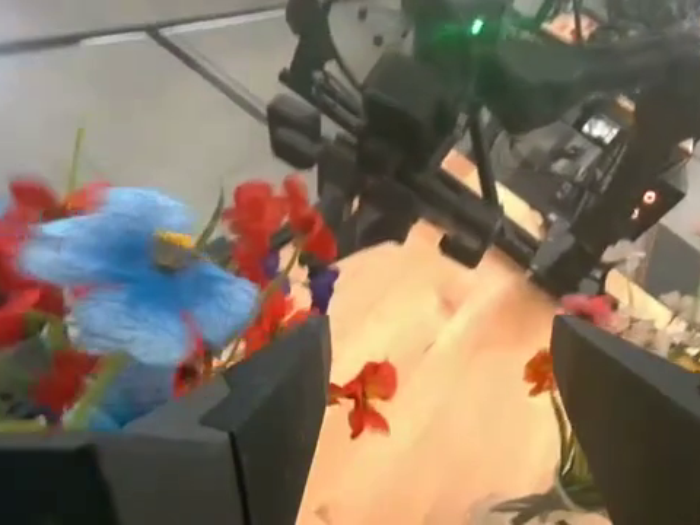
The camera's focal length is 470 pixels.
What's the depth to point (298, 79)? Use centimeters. About 89.5 cm.
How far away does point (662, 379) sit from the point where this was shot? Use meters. Close to 0.068 m.
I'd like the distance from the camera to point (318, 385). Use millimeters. I'd estimate 101 mm.
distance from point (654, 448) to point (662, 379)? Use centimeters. It comes to 1.0 cm.
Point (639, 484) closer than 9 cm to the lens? yep
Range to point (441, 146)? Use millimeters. About 303 mm from the camera.
